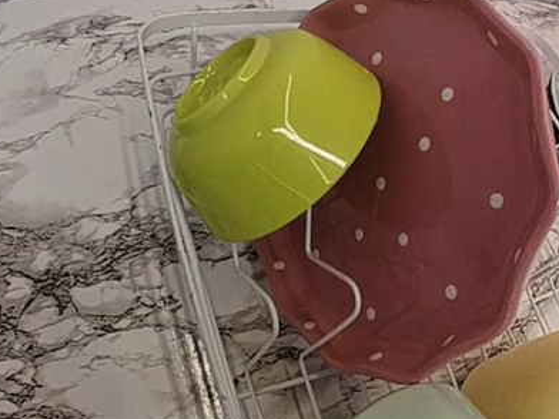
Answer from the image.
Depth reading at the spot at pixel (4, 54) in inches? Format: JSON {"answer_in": 14.4}
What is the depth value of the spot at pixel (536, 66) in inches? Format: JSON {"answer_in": 5.9}
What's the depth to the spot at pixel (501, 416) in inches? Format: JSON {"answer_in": 8.7}
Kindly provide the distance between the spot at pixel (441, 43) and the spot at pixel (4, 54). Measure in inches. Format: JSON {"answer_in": 14.2}
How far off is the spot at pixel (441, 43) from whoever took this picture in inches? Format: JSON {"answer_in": 7.7}
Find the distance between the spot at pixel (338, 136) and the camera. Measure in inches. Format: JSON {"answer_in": 7.7}
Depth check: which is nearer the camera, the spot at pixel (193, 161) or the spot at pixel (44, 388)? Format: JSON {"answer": "spot at pixel (193, 161)"}
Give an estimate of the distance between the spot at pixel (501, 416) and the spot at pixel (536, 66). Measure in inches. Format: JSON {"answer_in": 7.0}
